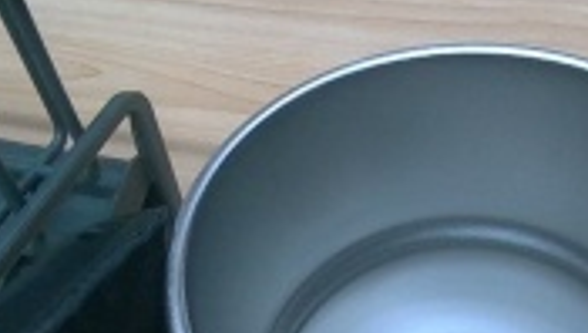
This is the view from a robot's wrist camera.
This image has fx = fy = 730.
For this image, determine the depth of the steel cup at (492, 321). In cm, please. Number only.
13.0

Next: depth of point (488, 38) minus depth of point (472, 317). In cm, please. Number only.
12.8

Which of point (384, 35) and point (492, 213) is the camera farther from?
point (384, 35)

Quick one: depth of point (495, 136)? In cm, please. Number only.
11.3

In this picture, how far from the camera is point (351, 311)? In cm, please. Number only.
12.7

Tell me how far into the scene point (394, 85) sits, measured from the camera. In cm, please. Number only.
10.8

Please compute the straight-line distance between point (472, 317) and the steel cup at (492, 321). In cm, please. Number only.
0.4

